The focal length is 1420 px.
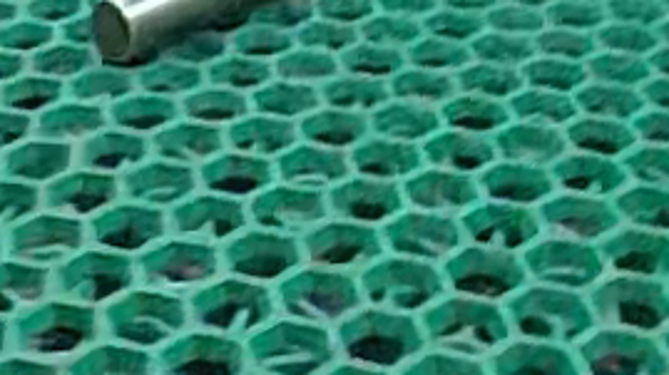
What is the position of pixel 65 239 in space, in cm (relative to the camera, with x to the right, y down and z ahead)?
(-3.9, 0.8, 20.7)

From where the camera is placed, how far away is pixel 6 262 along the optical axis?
0.20 meters

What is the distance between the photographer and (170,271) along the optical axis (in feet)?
0.66

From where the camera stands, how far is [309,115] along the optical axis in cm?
23.6

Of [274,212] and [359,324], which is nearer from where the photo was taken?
[359,324]

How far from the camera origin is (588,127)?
0.775 ft

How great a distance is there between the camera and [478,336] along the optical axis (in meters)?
0.19

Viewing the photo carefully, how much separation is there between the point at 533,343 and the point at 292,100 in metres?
0.07

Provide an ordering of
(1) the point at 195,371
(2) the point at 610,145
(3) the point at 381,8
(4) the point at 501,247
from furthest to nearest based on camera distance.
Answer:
1. (3) the point at 381,8
2. (2) the point at 610,145
3. (4) the point at 501,247
4. (1) the point at 195,371

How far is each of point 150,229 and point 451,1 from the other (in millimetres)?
89

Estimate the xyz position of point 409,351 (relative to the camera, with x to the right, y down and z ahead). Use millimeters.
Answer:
(10, 21, 188)

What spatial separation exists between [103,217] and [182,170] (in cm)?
1.8

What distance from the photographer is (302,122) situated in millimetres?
235

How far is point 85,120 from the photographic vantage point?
0.768 feet

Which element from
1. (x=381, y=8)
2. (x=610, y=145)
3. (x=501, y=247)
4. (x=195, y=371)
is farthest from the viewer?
(x=381, y=8)

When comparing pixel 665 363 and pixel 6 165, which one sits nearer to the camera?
pixel 665 363

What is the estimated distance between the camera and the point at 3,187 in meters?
0.21

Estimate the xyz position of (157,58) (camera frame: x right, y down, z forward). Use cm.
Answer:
(-3.1, -2.2, 24.6)

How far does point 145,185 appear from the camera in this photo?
0.714 ft

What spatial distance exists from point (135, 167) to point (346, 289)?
43mm

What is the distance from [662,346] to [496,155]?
0.05 m
